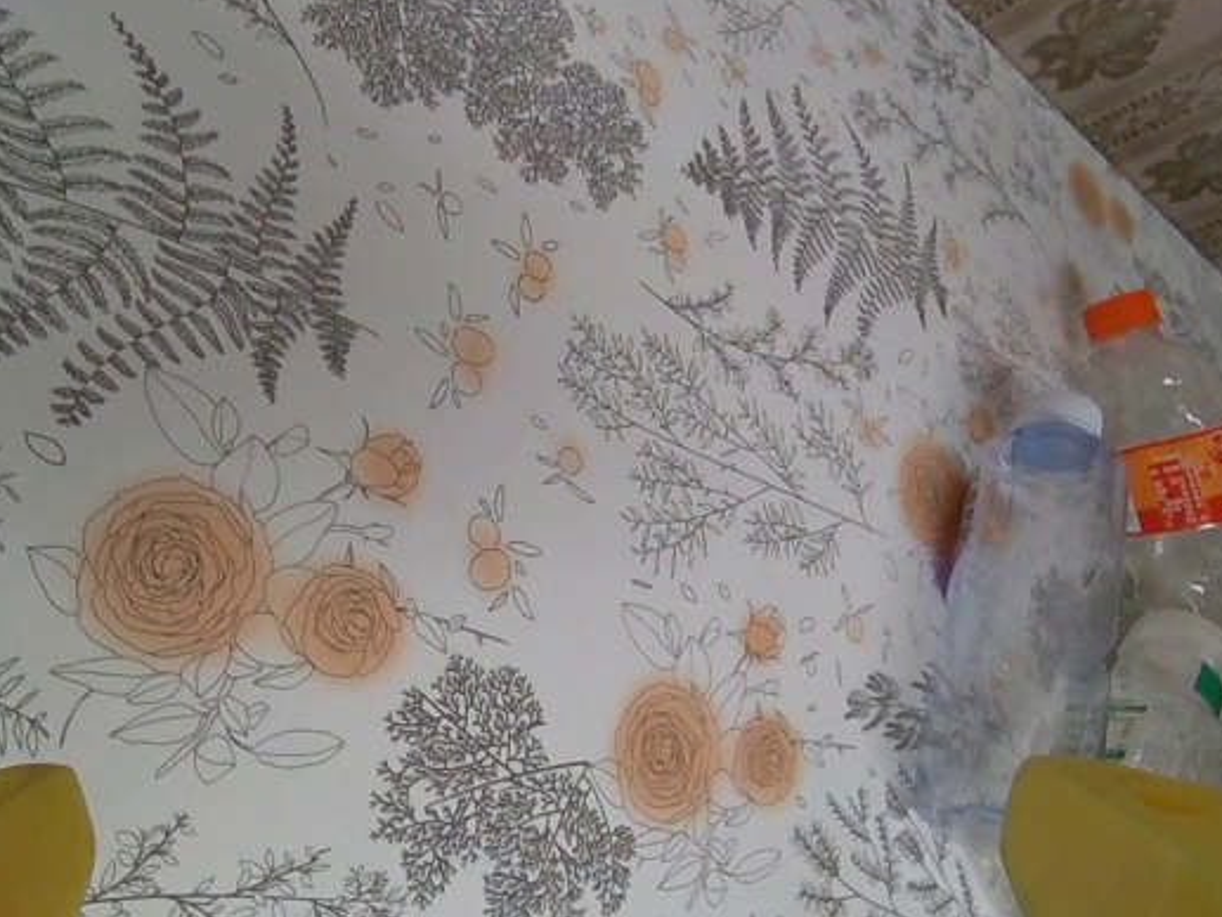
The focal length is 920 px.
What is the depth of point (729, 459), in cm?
30.4
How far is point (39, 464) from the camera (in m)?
0.188
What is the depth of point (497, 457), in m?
0.252
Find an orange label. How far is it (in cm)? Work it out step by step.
Pixel: (1190, 483)
Edge pixels: (1173, 437), (1195, 527)
Size in pixels = sqrt((1195 - 1173)**2 + (527 - 437)**2) = 93 px
Real size ~ 4.1 cm
Depth = focal length * real size / size in pixels = 920 * 4.1 / 93 = 40.6 cm
